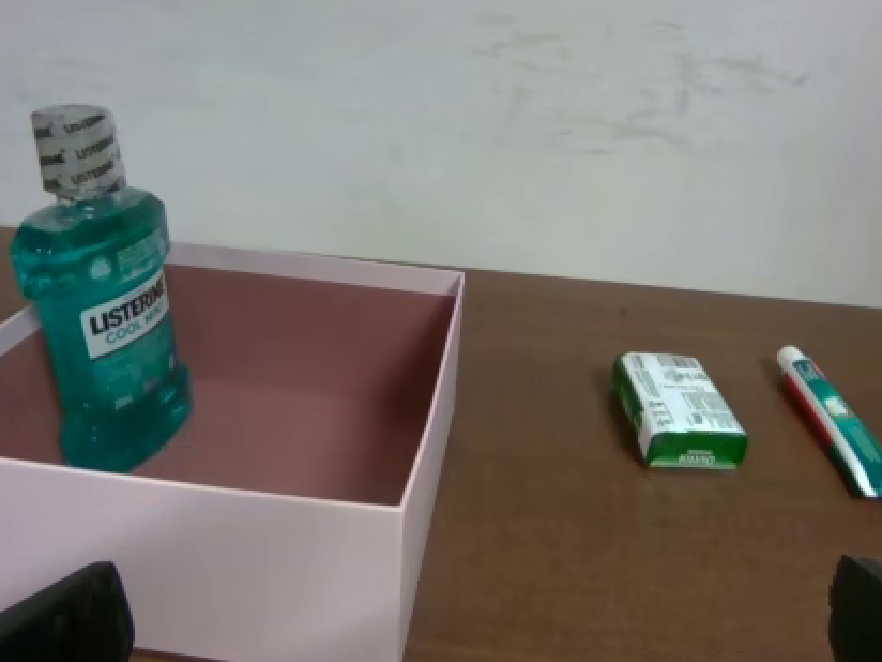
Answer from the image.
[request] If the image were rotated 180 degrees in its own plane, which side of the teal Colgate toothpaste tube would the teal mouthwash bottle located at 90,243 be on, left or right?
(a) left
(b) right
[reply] b
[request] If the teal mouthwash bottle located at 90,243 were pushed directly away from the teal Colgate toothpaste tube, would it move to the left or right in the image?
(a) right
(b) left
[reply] b
